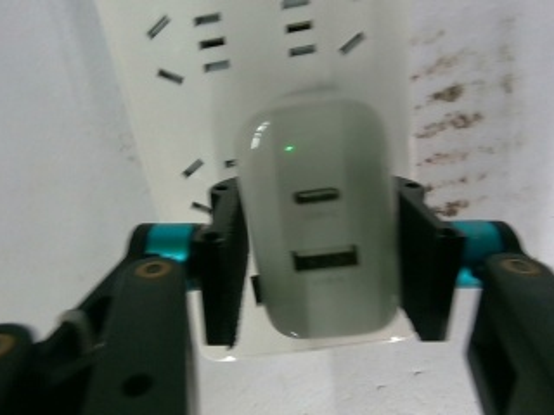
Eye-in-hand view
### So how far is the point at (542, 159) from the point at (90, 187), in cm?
About 18.0 cm, straight-line.

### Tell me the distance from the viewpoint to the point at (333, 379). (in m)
Looks like 0.184 m.

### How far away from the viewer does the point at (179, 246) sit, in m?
About 0.084 m from the camera.

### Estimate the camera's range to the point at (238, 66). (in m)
The camera is 0.110 m from the point at (238, 66).

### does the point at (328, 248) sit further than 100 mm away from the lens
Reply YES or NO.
NO.

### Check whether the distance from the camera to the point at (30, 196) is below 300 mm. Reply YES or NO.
YES.

